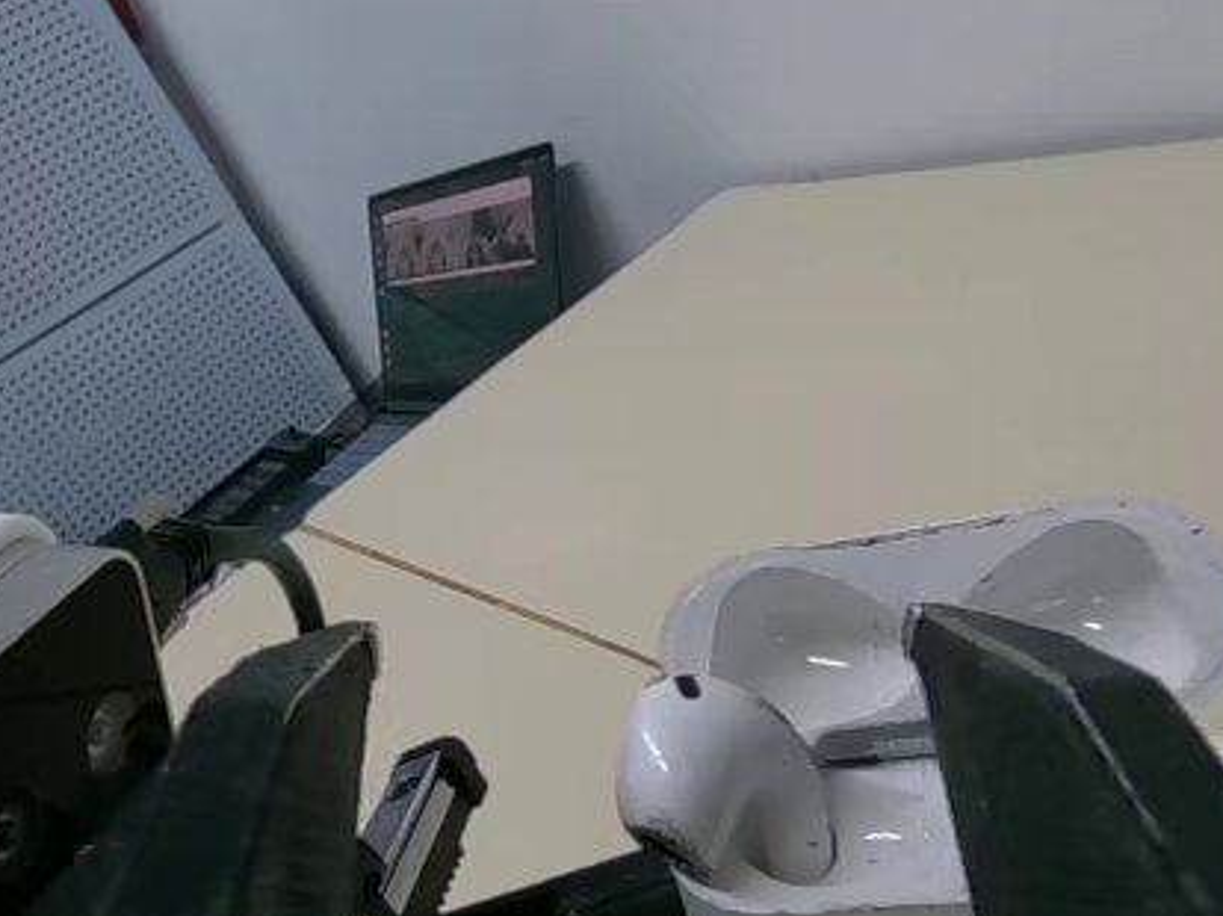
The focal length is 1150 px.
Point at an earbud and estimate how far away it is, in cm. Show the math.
Position in the image: (719, 784)
Endpoints: (726, 684), (726, 867)
Apparent span = 867 - 684 = 183 px
Physical span: about 1.6 cm
Depth = focal length * physical span / apparent span = 1150 * 1.6 / 183 = 10.1 cm
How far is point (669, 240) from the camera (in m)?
0.819
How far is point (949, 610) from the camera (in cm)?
9.6
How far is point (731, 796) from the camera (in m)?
0.101
